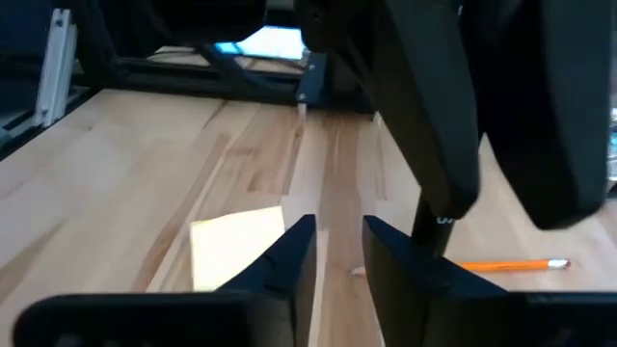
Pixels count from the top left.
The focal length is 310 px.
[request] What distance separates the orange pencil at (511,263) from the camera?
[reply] Roughly 262 millimeters.
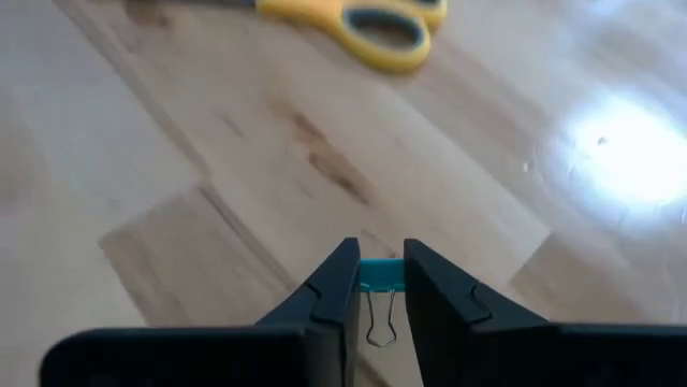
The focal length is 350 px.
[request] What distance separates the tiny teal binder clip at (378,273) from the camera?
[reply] Roughly 105 millimeters.
